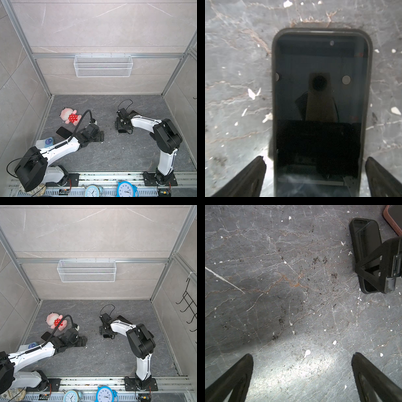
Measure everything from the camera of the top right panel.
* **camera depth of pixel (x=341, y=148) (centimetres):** 9
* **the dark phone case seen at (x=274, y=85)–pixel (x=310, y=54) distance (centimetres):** 4
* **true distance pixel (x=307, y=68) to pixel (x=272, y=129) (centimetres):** 6
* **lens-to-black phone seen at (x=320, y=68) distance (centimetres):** 9
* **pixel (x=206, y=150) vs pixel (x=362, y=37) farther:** pixel (x=206, y=150)
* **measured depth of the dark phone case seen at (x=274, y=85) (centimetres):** 10
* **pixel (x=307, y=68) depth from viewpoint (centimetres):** 9
